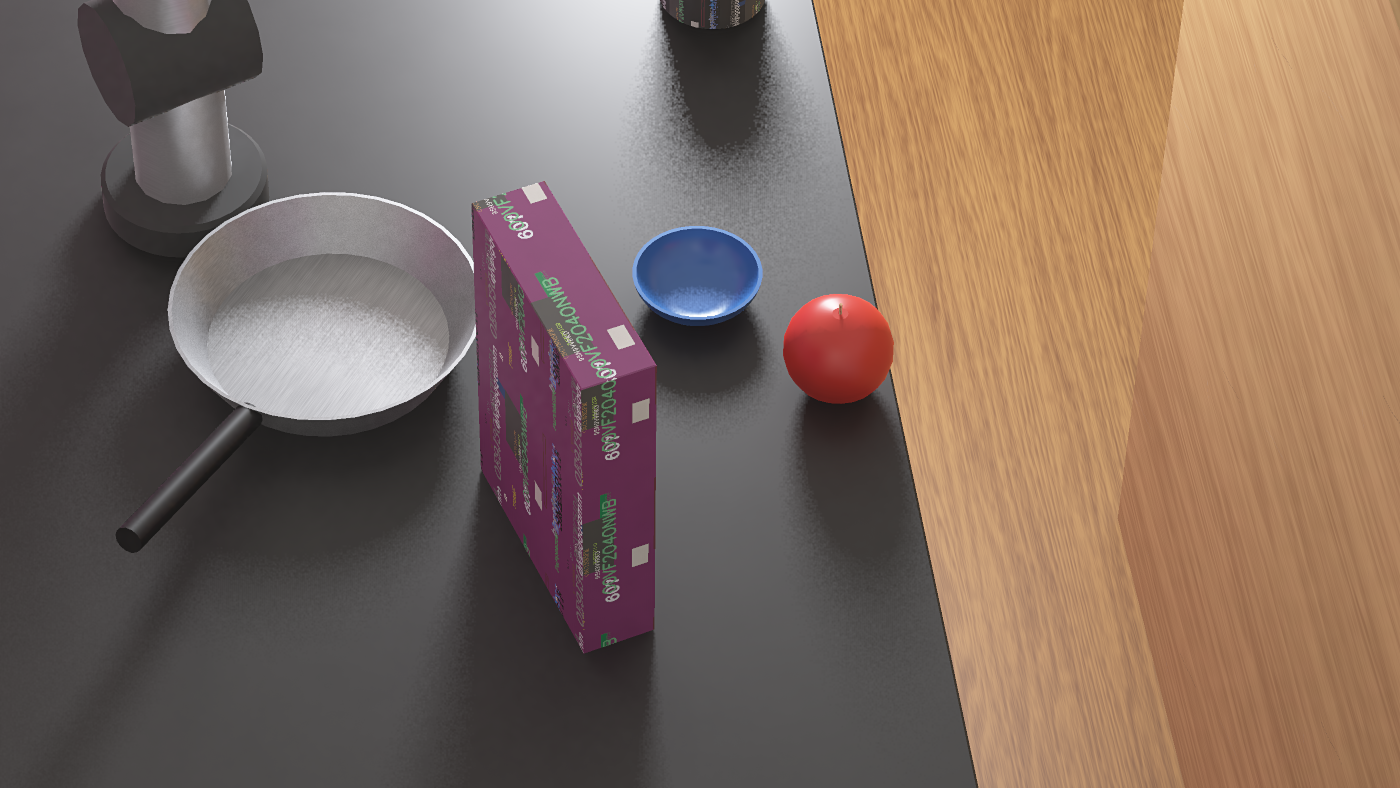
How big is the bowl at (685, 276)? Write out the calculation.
Physical span ~ 9.9 cm
Edges: (633, 276), (761, 276)
Span in the image = 761 - 633 = 128 px
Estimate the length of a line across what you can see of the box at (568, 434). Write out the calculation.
Physical span ~ 32.2 cm
Edges: (561, 209), (576, 639)
Span in the image = sqrt((576 - 561)**2 + (639 - 209)**2) = 430 px
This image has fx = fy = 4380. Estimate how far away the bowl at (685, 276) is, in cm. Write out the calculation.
Depth = focal length * physical span / span in the image = 4380 * 9.9 / 128 = 338.8 cm
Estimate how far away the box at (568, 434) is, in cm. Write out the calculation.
Depth = focal length * physical span / span in the image = 4380 * 32.2 / 430 = 328.0 cm
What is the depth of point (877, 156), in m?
4.732
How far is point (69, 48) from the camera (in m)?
3.589
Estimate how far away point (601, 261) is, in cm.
343.3
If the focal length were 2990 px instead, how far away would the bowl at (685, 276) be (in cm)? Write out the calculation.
Depth = focal length * physical span / span in the image = 2990 * 9.9 / 128 = 231.3 cm
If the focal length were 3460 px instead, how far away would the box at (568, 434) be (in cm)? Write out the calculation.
Depth = focal length * physical span / span in the image = 3460 * 32.2 / 430 = 259.1 cm
